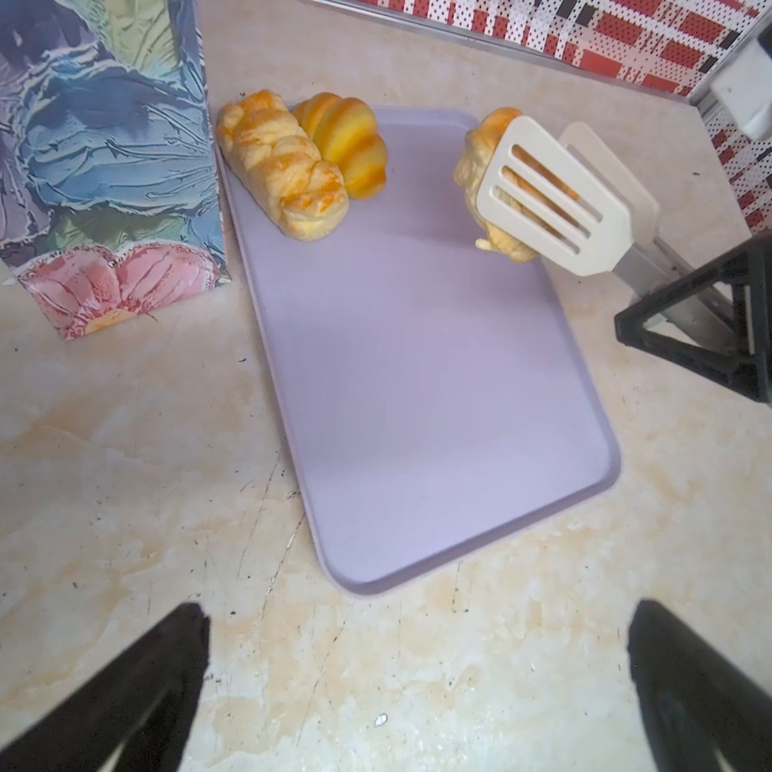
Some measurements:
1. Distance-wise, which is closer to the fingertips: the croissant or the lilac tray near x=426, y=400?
Should be the lilac tray.
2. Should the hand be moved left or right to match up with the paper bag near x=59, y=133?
I'd say left.
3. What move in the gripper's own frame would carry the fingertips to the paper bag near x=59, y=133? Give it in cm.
The gripper should go 13.9 centimeters left, 9.3 centimeters up and 13.4 centimeters forward.
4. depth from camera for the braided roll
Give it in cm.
I'd estimate 31.5 centimeters.
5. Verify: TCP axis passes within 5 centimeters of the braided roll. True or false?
false
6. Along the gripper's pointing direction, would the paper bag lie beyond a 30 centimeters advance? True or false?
false
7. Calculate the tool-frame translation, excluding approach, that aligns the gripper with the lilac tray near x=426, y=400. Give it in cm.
Move 1.0 centimeters right and 7.9 centimeters down.
